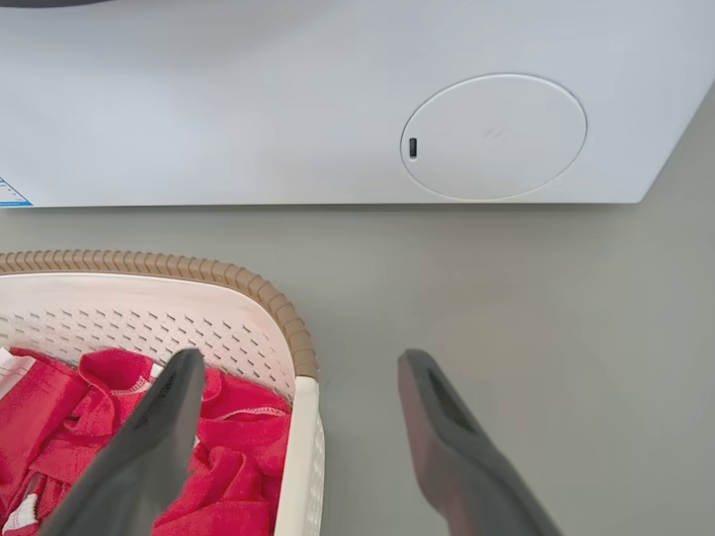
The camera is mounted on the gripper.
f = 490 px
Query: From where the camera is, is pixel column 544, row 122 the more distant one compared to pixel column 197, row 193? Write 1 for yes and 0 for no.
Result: 0
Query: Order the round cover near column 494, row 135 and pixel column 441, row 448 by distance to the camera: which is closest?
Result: Pixel column 441, row 448, I think.
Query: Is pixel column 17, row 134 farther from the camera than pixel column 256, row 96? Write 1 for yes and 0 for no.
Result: 1
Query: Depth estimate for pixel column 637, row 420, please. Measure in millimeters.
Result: Somewhere near 319 millimetres.
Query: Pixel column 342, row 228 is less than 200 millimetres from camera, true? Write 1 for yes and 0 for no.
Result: 0
